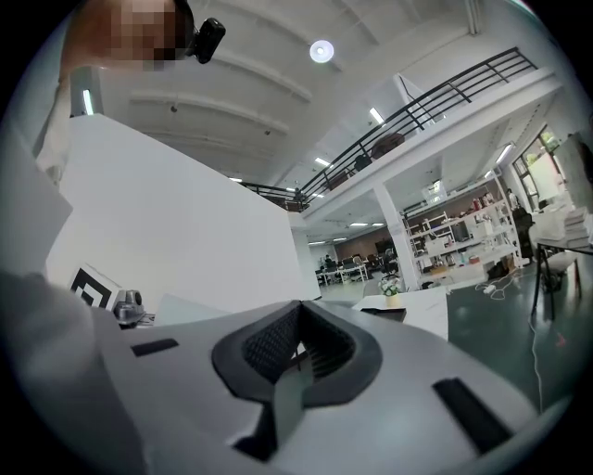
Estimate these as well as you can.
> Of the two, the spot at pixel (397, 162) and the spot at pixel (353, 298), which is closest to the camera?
the spot at pixel (397, 162)
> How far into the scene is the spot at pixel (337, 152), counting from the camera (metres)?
6.20 meters
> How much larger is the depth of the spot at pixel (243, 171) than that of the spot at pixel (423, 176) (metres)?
3.45 meters
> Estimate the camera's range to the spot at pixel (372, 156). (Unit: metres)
2.91 meters
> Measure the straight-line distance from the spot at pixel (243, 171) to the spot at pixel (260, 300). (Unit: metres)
6.67 meters
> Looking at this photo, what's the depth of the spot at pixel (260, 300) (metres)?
1.36 meters
